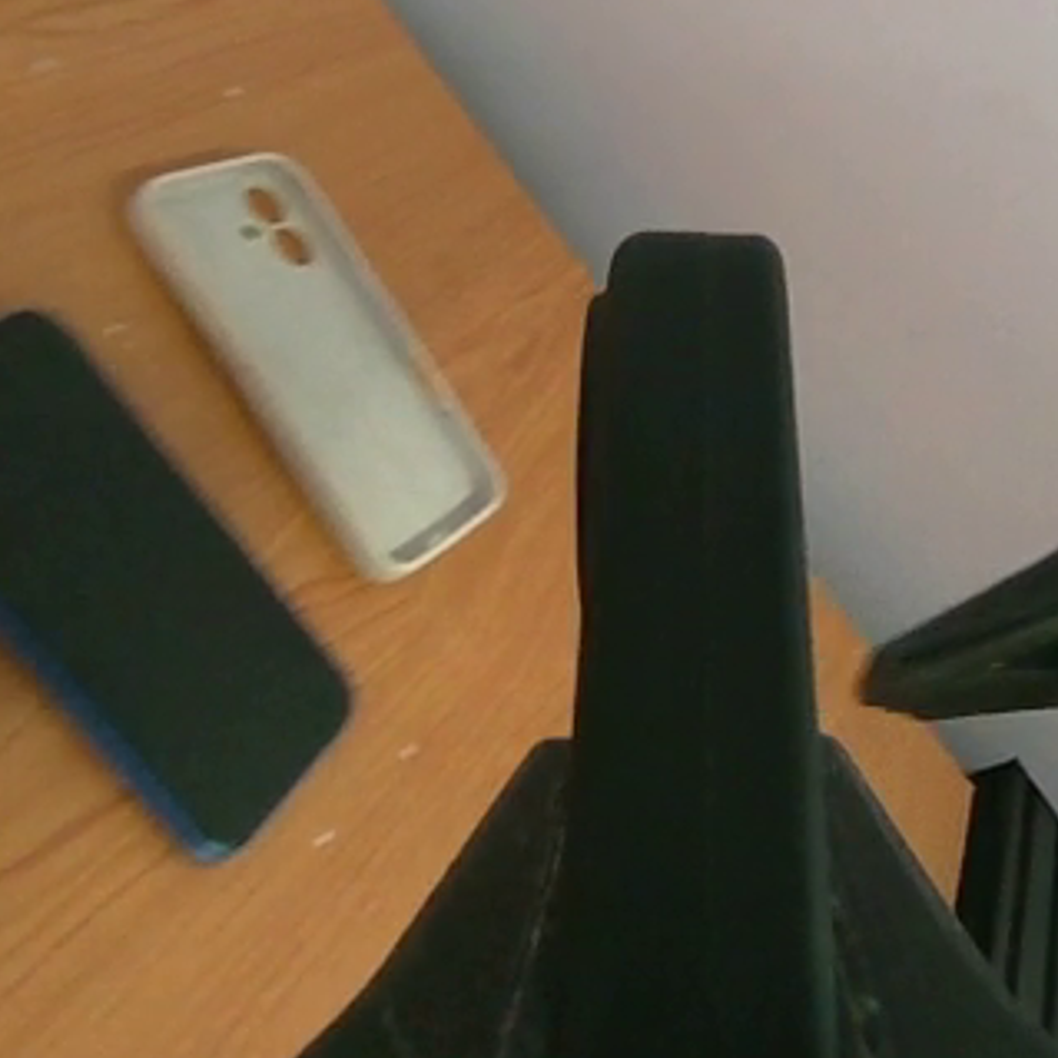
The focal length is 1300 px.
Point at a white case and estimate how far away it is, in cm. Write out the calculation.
Location: (316, 363)
Edges: (198, 166), (449, 545)
Size in the image = √((449 - 198)² + (545 - 166)²) = 455 px
Actual size ≈ 15.4 cm
Distance from the camera = focal length · actual size / size in the image = 1300 · 15.4 / 455 = 44.0 cm
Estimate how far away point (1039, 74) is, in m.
0.568
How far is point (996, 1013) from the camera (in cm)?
5.7
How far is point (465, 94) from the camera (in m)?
0.656
